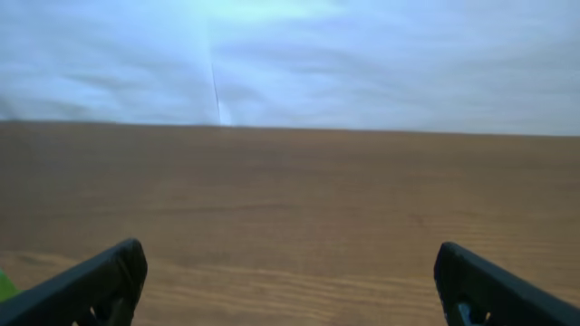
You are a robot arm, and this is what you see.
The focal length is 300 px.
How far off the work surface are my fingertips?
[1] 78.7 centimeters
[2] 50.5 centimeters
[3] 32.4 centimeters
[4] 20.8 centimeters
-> 4
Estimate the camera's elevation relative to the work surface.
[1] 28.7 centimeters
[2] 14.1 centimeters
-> 1
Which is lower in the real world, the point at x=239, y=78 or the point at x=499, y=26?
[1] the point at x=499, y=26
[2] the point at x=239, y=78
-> 2
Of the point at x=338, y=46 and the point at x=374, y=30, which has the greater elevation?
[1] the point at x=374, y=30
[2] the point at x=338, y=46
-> 1
